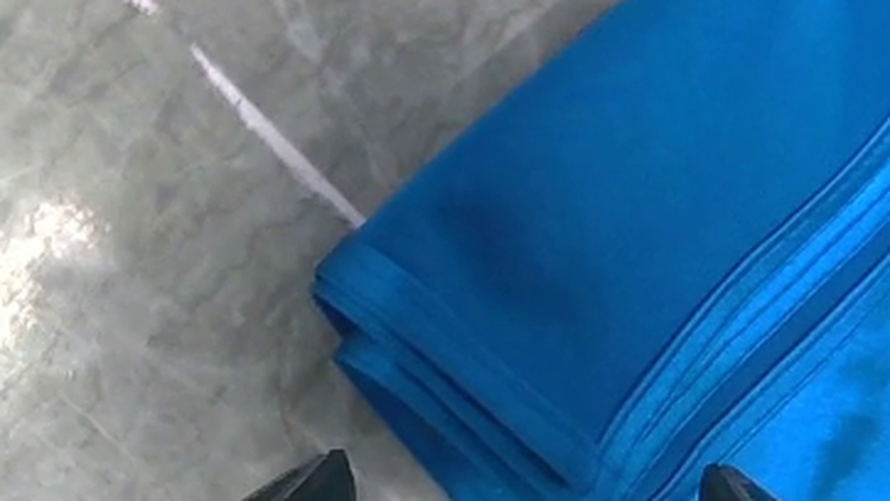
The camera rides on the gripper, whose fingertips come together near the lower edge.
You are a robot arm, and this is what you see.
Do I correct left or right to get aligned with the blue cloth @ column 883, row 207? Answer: right
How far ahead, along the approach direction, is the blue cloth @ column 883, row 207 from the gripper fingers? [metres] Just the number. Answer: 0.081
